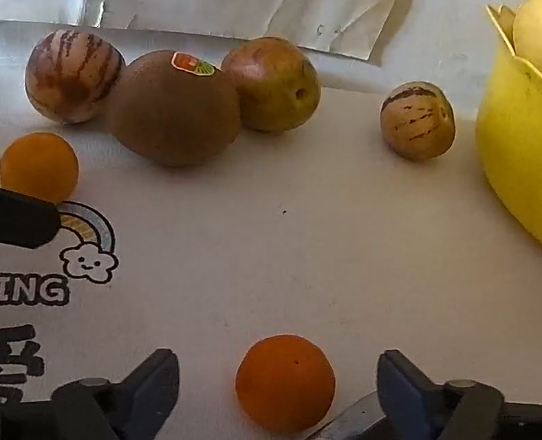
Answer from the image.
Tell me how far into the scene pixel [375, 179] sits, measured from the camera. 286 millimeters.
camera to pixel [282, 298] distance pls 214 millimeters.
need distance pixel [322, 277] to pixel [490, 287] 93 millimeters.
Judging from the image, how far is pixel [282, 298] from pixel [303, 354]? 49 millimeters.
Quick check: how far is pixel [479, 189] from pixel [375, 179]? 75 millimeters.
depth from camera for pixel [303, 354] 166 millimeters.
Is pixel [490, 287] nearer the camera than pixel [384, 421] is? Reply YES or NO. NO.
